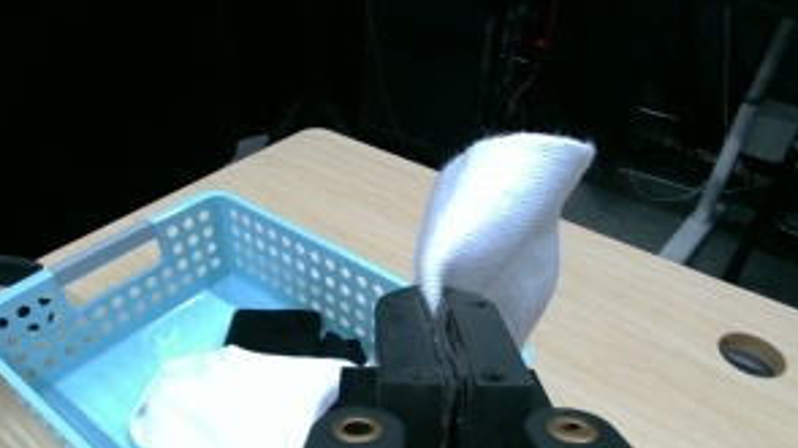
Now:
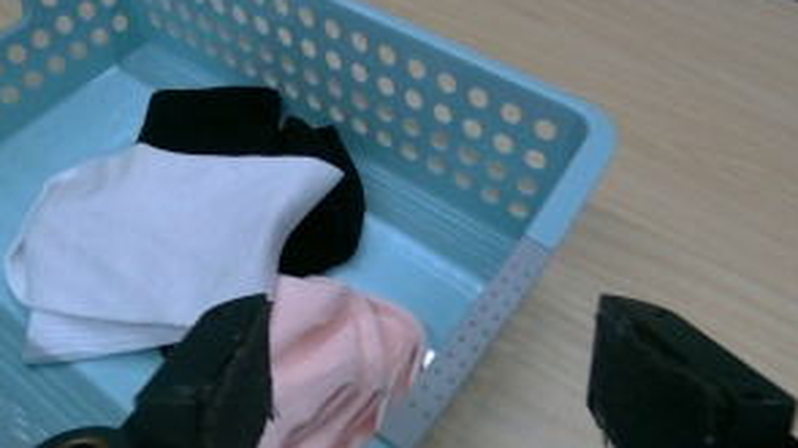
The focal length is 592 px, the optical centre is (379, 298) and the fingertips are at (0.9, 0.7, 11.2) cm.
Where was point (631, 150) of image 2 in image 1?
[562, 362]
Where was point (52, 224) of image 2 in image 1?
[168, 394]
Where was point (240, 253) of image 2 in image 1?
[296, 419]
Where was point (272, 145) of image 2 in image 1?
[316, 348]
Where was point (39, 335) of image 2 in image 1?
out of view
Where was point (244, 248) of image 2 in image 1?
[299, 416]
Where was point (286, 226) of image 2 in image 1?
[327, 403]
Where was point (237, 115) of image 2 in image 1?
[293, 328]
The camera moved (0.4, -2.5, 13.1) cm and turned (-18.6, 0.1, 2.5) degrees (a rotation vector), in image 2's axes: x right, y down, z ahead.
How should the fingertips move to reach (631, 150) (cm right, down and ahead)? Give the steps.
Same point in image 1: (562, 362)
Lens distortion: small
With the camera's turn undone = (562, 362) rotated by (18.6, -0.1, -2.5) degrees = (563, 159)
Shift in x = 563 - 631 = -68 px
Pixels from centre = 563 - 379 = 184 px
Depth = (focal length × move right - pixels from centre × move ahead) / shift = (592 × 0.4 - 184 × 13.1) / (-68) = (236.8 - 2410.4) / (-68) = -2173.6 / (-68) = 32.0 cm
Right of the camera = (x - centre x) × depth / focal length = (631 - 379) × 32.0 / 592 = 13.6 cm
Down from the camera = (y - centre y) × depth / focal length = (150 - 298) × 32.0 / 592 = -8.0 cm
From the fingertips = (right, down, depth) - fingertips = (13.6, -8.0, 32.0) - (0.9, 0.7, 11.2) = (12.7, -8.7, 20.8) cm
Between the fingers? no
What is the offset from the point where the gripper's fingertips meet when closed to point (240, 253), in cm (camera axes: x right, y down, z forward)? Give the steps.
Same point in image 1: (296, 419)
Lens distortion: small
With the camera's turn undone = (296, 419) rotated by (18.6, -0.1, -2.5) degrees = (297, 228)
Shift in x = 297 - 240 = 57 px
Pixels from centre = 297 - 379 = -82 px
Depth = (focal length × move right - pixels from centre × move ahead) / shift = (592 × 0.4 - (-82) × 13.1) / 57 = (236.8 - (-1074.2)) / 57 = 1311 / 57 = 23.0 cm
Right of the camera = (x - centre x) × depth / focal length = (240 - 379) × 23.0 / 592 = -5.4 cm
Down from the camera = (y - centre y) × depth / focal length = (253 - 298) × 23.0 / 592 = -1.7 cm
From the fingertips = (right, down, depth) - fingertips = (-5.4, -1.7, 23.0) - (0.9, 0.7, 11.2) = (-6.3, -2.4, 11.8) cm
Between the fingers? no
